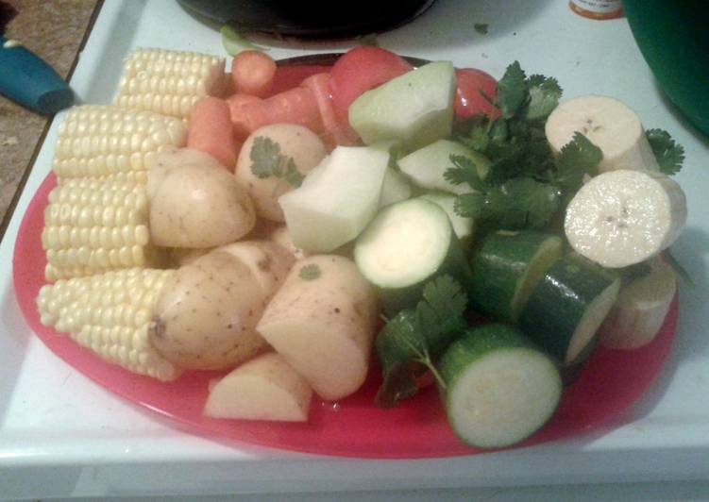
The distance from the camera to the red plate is 47.4 cm.
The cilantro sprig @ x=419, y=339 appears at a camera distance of 45.1 cm.
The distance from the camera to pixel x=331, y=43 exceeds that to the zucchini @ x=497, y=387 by 27.5 cm.
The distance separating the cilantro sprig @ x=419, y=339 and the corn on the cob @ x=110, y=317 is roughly 14.7 cm.
